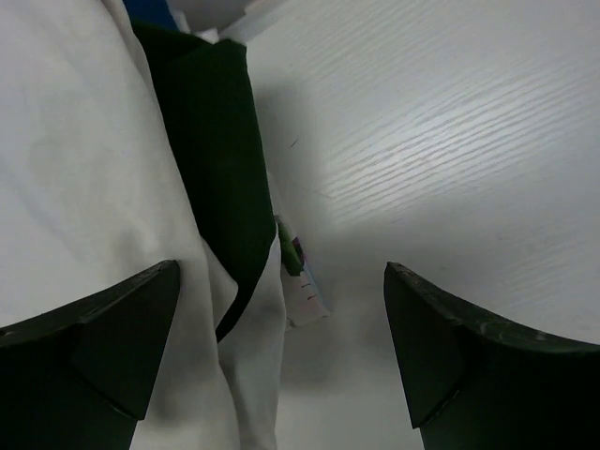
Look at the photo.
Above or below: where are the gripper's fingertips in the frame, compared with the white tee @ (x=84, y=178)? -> The gripper's fingertips appear below the white tee @ (x=84, y=178) in the frame.
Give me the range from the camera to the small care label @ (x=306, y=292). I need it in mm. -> I'd estimate 241 mm.
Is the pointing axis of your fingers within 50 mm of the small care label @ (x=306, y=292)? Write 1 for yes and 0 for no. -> 0
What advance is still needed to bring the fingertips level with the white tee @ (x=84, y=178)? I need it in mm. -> I'd say 31 mm.
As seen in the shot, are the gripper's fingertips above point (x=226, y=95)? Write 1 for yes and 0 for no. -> 0.
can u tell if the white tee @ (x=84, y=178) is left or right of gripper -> I'd say left.
